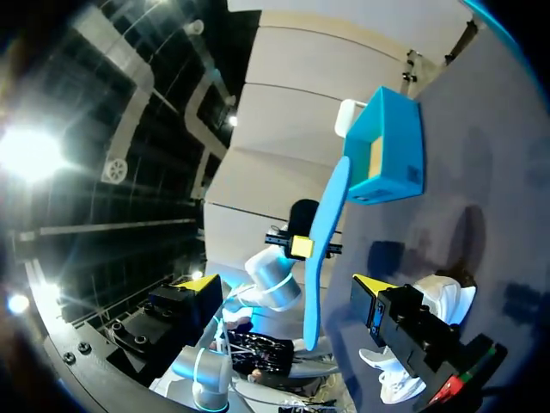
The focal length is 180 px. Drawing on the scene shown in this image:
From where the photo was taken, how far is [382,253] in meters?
0.51

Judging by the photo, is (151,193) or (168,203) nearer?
(151,193)

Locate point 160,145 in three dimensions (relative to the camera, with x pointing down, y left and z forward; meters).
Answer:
(-1.523, 2.930, 3.234)

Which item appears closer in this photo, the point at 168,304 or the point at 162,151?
the point at 168,304

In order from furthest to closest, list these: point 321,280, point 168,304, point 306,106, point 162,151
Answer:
1. point 162,151
2. point 321,280
3. point 306,106
4. point 168,304

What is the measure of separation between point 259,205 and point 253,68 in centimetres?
156.9

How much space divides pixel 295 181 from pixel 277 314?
1.54 meters

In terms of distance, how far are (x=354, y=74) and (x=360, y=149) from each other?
1.50 metres

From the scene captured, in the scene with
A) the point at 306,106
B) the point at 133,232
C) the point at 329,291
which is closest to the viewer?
the point at 329,291

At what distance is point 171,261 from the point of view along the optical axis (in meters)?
4.34

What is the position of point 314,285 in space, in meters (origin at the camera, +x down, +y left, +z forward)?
(0.085, -0.033, 0.197)

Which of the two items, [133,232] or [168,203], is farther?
[168,203]

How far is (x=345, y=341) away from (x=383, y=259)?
1.137 ft

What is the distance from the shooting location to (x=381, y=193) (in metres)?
0.48

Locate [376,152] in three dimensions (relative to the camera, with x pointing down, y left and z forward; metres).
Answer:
(-0.250, -0.380, 0.671)

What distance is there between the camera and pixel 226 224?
176.7cm

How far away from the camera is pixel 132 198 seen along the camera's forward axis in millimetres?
2791

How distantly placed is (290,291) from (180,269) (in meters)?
5.77

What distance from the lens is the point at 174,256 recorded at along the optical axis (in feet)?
14.62

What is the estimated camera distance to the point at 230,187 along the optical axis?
1.76 meters

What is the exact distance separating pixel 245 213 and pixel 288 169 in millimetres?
660

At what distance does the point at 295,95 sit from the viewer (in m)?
1.70

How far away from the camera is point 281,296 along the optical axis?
0.42 m
